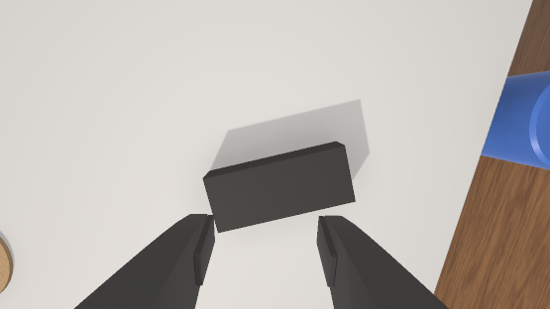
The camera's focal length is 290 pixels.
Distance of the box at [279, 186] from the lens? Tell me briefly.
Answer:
Close to 23.3 cm.
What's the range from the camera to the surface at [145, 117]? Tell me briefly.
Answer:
Maybe 25.2 cm.
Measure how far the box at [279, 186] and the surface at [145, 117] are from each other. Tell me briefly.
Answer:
roughly 13.2 cm
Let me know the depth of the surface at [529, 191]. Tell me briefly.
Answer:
57.1 cm, roughly.
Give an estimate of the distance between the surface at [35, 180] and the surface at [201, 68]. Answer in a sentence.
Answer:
It comes to 18.1 cm.
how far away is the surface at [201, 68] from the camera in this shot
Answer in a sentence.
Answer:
It's roughly 24.7 cm from the lens.
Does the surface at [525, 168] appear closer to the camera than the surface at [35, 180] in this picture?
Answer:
No
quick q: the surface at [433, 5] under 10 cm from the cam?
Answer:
No
